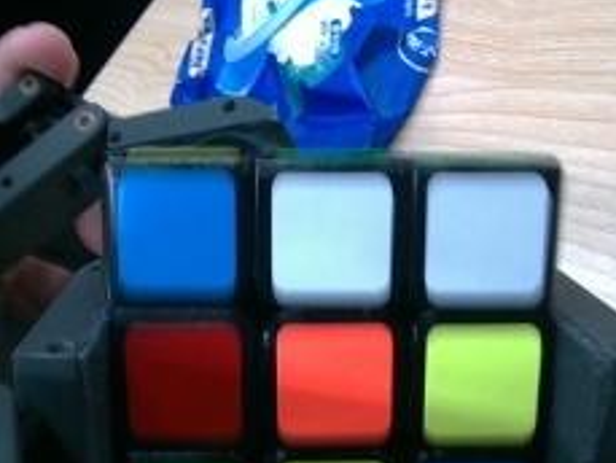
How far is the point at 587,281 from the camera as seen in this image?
179 mm

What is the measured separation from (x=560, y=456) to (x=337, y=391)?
30 mm

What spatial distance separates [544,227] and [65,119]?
0.390 feet

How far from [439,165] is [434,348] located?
2.3 centimetres

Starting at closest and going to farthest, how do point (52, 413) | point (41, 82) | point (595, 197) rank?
point (52, 413), point (41, 82), point (595, 197)

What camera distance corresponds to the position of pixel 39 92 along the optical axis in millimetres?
147

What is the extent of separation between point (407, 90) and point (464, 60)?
0.027m

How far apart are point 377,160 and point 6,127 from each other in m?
0.112

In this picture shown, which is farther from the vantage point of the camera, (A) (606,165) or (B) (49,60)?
(A) (606,165)

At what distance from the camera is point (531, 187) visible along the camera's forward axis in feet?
0.248

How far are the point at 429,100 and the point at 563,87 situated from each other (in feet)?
0.174

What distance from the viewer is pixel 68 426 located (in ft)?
0.210

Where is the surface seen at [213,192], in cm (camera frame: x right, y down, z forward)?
(-1.2, -0.5, 7.1)

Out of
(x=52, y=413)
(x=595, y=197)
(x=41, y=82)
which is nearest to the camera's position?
(x=52, y=413)

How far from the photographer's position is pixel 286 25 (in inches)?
10.83

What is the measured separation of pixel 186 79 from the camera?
1.106ft

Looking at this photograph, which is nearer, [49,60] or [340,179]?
[340,179]

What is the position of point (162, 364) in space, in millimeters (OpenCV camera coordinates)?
(-18, 17, 71)

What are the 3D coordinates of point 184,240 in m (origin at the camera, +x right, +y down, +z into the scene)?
(-0.015, 0.001, 0.072)

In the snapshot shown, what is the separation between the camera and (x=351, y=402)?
0.245 feet

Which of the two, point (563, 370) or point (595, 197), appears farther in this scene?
point (595, 197)

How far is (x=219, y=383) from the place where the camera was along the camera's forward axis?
0.073m

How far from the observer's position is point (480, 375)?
0.076 m
